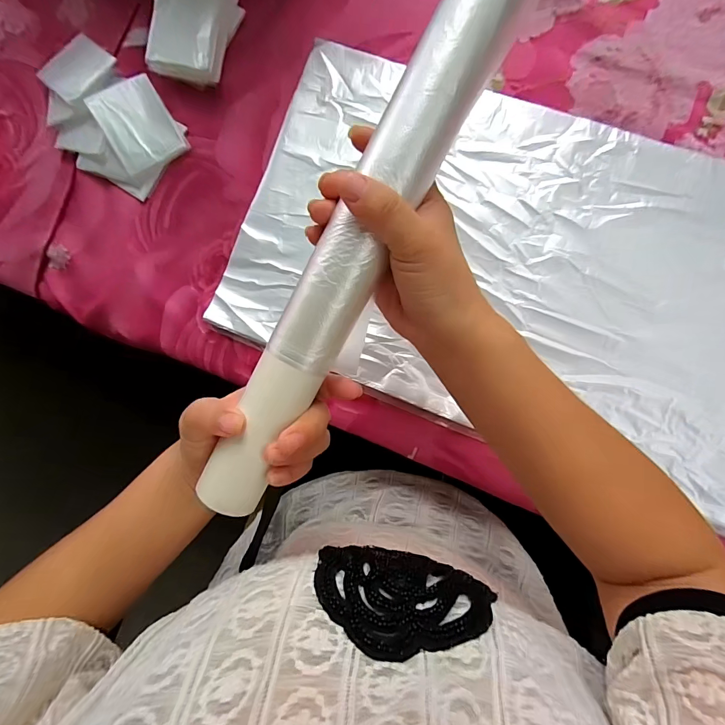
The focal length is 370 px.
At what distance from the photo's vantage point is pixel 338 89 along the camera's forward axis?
1.176 ft

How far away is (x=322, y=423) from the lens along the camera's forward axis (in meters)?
0.226

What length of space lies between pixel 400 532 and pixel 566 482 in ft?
0.515

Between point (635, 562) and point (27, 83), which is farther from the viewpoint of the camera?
point (27, 83)

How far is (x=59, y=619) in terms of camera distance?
9.04 inches

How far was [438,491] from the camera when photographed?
39.6cm

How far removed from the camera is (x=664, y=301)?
1.049 feet

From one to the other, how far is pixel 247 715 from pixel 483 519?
0.918ft

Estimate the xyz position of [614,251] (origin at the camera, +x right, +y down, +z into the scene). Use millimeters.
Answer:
(220, -97, 328)

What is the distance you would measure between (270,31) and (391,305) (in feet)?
1.106

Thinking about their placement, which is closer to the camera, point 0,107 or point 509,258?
point 509,258

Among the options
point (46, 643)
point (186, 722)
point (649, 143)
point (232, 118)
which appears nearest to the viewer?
point (186, 722)

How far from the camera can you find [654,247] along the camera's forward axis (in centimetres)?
32.3

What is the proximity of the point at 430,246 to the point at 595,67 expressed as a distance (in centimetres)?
30.6

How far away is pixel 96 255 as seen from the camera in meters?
0.387

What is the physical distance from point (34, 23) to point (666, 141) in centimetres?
63.6

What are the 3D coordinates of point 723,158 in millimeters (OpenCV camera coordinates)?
(309, -174, 320)

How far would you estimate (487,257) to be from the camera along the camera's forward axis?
1.116 feet

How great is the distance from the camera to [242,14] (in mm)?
366

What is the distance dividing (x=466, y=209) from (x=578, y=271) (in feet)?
0.373

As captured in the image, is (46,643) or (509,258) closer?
(46,643)

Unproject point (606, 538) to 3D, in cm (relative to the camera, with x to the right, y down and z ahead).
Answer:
(14.3, 10.3, 22.0)

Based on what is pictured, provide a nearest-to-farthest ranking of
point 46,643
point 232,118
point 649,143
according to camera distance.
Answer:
1. point 46,643
2. point 649,143
3. point 232,118
